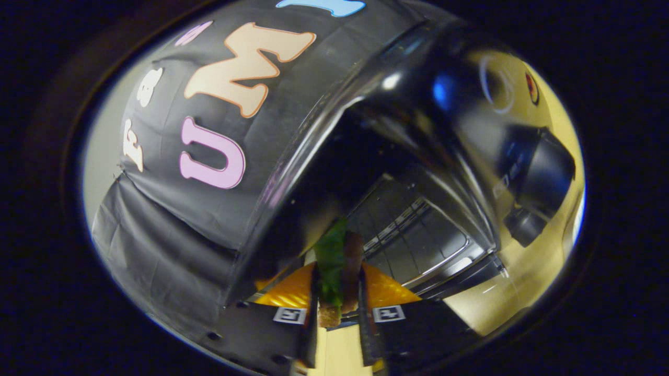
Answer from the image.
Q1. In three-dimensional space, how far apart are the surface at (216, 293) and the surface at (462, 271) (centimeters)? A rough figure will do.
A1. 84 centimeters.

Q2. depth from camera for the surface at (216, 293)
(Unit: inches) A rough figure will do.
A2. 18 inches.

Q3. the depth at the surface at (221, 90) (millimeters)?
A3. 327 millimeters.

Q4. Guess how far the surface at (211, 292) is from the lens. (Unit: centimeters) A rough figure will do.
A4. 46 centimeters.

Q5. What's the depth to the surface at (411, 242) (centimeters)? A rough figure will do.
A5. 19 centimeters.

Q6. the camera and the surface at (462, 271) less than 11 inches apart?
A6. Yes.

